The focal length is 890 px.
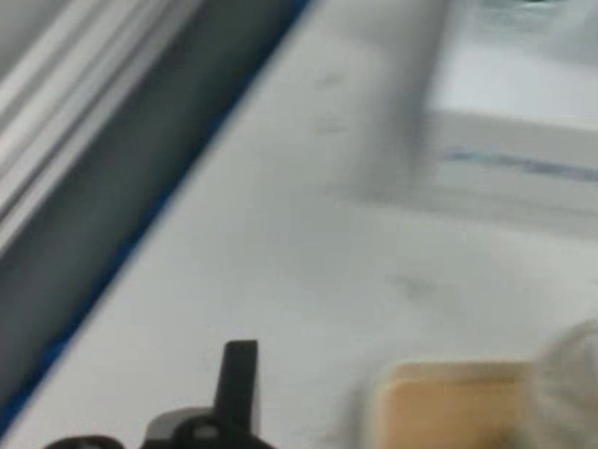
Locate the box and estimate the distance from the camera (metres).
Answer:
[569,150], 0.454 metres

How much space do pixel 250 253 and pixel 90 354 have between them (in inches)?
4.00

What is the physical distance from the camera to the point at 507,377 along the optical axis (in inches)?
17.61

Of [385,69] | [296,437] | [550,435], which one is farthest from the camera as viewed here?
[385,69]

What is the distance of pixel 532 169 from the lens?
1.555 ft

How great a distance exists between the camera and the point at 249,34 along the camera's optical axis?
0.710m

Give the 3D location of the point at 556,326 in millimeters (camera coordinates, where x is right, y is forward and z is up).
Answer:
(133, 461, -53)

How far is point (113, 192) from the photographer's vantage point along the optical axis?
62.8 cm

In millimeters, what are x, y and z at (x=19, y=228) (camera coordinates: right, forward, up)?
(-169, 542, -2)

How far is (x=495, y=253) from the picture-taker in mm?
484

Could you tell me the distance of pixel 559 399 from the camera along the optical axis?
1.013 feet

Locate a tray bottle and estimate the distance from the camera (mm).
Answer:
(591, 420), 298 mm

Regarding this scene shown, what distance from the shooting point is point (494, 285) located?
47.5cm

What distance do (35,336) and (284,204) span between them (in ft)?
0.703

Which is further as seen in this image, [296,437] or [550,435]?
[296,437]

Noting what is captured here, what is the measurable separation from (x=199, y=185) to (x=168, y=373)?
0.116 m

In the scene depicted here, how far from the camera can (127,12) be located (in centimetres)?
59.3

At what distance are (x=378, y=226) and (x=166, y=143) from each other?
0.231 meters

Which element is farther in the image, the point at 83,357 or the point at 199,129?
the point at 199,129
